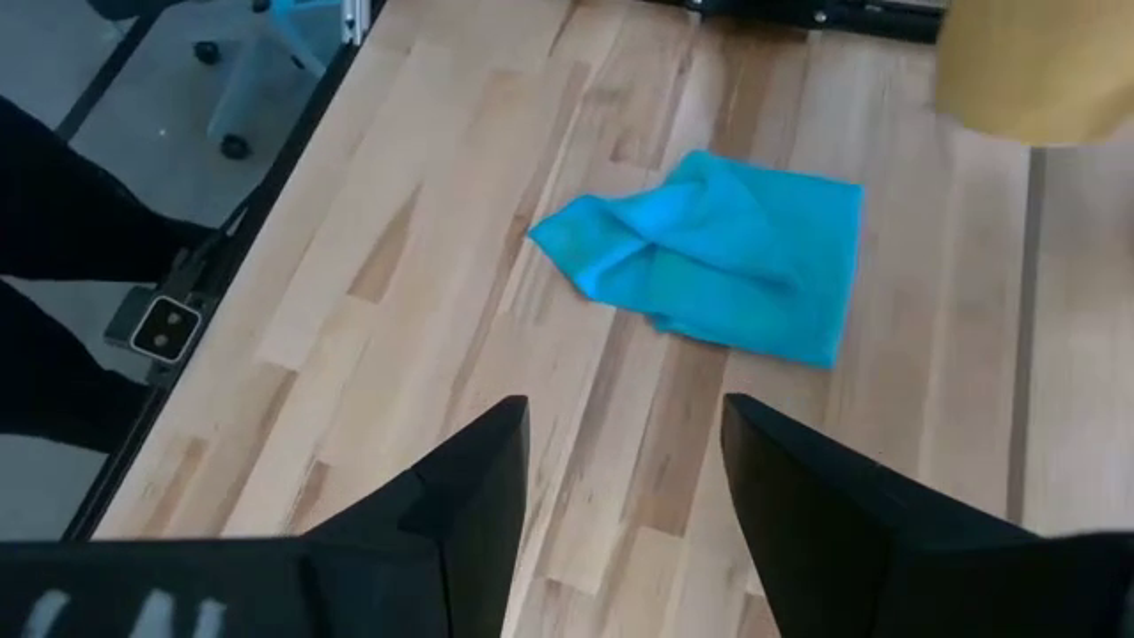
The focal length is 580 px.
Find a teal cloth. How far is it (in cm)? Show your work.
Pixel: (718, 254)
Endpoints: (556, 213), (853, 279)
Span in pixels = sqrt((853 - 556)^2 + (279 - 213)^2) = 304 px
Actual span: about 22.8 cm
Depth = focal length * actual span / span in pixels = 580 * 22.8 / 304 = 43.5 cm
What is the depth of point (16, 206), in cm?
61.3
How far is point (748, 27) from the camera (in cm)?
51.7
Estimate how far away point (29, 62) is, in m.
1.662
